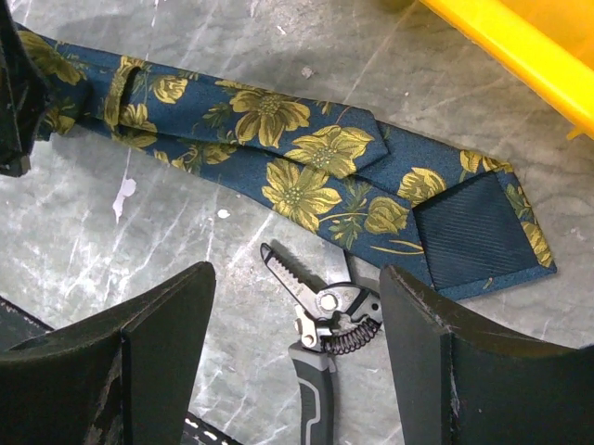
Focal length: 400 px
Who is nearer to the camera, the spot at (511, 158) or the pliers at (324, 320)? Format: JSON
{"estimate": "spot at (511, 158)"}
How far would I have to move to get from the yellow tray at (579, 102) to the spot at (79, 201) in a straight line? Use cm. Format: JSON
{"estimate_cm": 31}
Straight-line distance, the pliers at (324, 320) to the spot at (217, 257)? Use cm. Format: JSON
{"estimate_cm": 8}
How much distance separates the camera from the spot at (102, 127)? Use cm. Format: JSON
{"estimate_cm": 27}
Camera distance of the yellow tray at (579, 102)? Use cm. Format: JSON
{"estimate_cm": 12}
